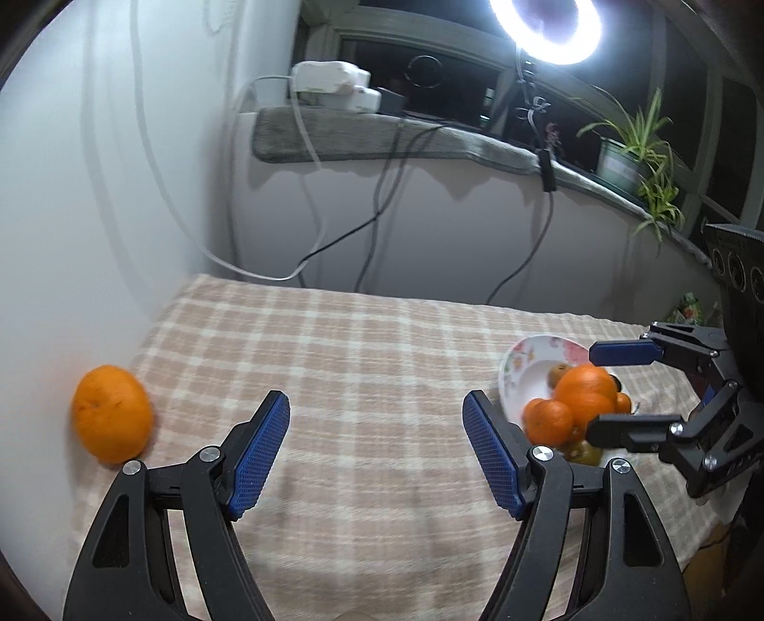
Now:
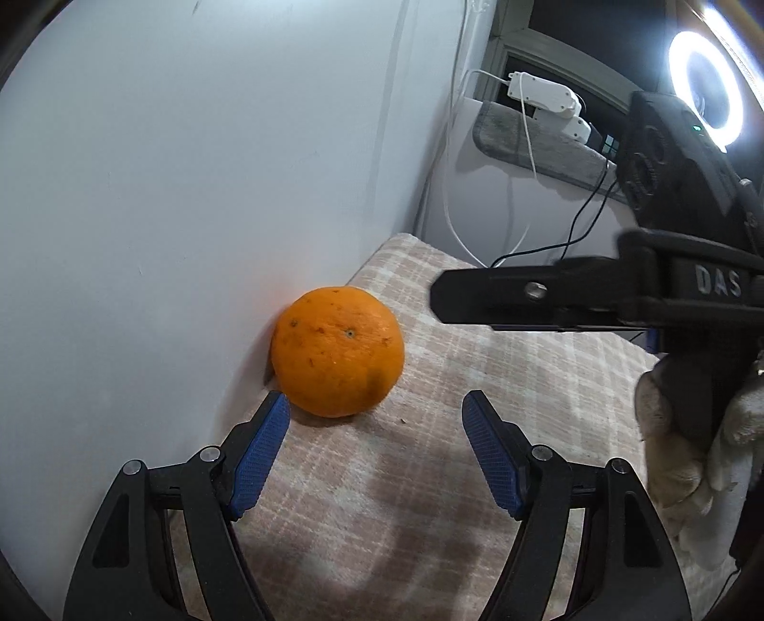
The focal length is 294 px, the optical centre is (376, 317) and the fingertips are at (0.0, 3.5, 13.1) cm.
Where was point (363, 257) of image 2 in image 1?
[154, 314]
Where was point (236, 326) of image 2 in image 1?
[44, 414]
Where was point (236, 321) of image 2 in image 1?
[42, 412]
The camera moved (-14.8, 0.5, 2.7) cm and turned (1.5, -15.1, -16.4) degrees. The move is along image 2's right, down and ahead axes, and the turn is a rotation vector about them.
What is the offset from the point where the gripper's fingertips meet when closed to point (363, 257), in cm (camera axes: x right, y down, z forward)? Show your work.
Same point in image 1: (154, 314)
Lens distortion: too large to triangulate
Depth ≈ 26.6 cm
Right of the camera = (x − centre x) × depth / focal length = (363 − 376) × 26.6 / 294 = -1.2 cm
Down from the camera = (y − centre y) × depth / focal length = (257 − 317) × 26.6 / 294 = -5.4 cm
Offset = (right, down, depth) − fingertips = (-1.2, -5.4, 26.6) − (0.0, 3.5, 13.1) = (-1.2, -8.9, 13.5) cm
Is that point where the fingertips would close? no
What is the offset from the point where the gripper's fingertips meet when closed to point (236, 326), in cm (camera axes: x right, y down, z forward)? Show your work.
Same point in image 1: (44, 414)
Lens distortion: too large to triangulate
Depth ≈ 11.9 cm
Right of the camera ≈ -6.2 cm
Down from the camera ≈ 0.4 cm
Offset = (right, down, depth) − fingertips = (-6.2, 0.4, 11.9) − (0.0, 3.5, 13.1) = (-6.2, -3.1, -1.2) cm
Is that point where the fingertips would close? no
